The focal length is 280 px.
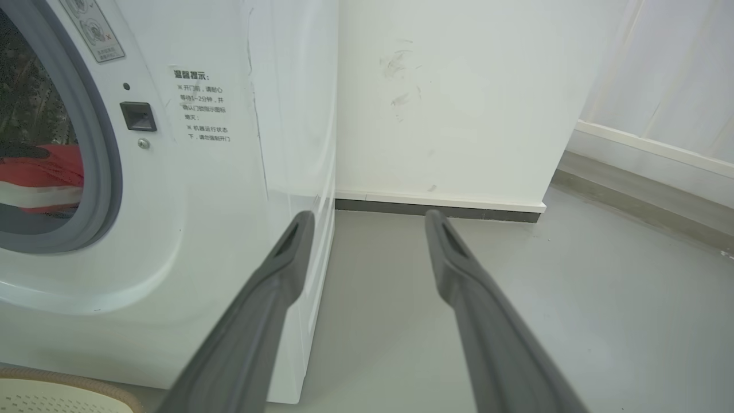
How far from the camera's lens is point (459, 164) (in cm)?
86.2

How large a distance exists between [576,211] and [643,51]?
708mm

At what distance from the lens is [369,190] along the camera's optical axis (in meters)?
0.932

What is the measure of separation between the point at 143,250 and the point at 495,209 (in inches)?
36.05

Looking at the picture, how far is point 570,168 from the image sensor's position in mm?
1263

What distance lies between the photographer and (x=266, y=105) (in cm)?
21.7

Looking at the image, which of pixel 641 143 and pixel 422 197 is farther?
pixel 641 143

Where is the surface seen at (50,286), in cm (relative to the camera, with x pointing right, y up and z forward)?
(-40.7, -10.7, 34.3)

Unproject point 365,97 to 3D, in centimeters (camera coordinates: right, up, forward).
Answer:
(0.1, 29.3, 78.0)

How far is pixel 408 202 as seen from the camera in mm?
935

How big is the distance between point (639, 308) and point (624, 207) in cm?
61.2

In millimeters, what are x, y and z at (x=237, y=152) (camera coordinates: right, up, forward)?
(-95, 38, 211)

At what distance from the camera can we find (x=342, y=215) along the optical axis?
3.103 ft

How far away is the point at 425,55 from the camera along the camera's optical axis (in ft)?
2.346

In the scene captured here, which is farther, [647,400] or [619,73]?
[619,73]

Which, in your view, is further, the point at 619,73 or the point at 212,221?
the point at 619,73

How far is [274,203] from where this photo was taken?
253mm

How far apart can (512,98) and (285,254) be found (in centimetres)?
84.1

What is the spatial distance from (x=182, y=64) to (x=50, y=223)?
11.82 inches

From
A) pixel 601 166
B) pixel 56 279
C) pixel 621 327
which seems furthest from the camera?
pixel 601 166

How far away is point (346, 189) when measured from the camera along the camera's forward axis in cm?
93.6

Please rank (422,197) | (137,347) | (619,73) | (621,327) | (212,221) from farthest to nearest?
1. (619,73)
2. (422,197)
3. (621,327)
4. (137,347)
5. (212,221)

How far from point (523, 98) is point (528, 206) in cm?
35.1
